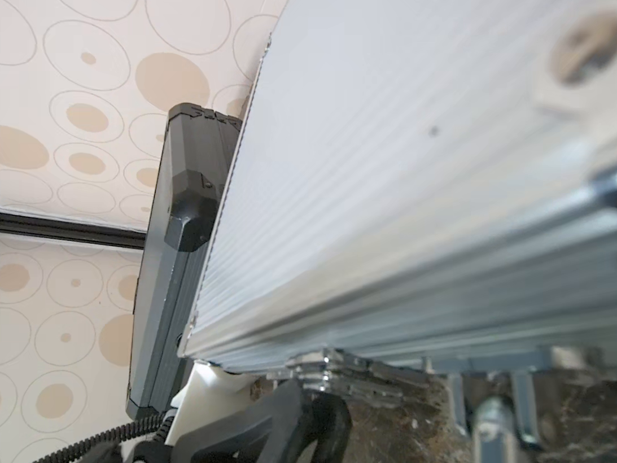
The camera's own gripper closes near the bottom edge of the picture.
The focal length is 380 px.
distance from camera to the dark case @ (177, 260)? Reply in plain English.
33.6 centimeters, roughly.

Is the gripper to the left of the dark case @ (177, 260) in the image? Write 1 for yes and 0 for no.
0

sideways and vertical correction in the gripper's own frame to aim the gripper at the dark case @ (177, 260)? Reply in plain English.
You'd move 11.6 centimeters left and 7.3 centimeters down.

